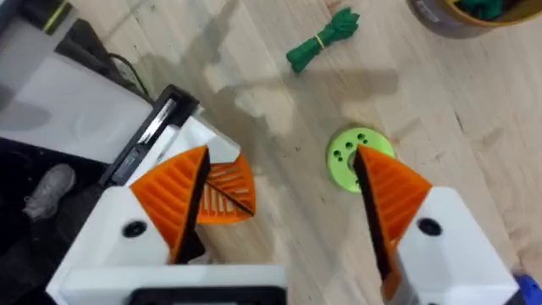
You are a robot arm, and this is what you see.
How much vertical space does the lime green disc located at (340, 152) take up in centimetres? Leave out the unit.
2.0

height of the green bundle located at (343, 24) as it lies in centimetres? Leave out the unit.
2.9

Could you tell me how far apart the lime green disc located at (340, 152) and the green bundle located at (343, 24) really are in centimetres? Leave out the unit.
16.1

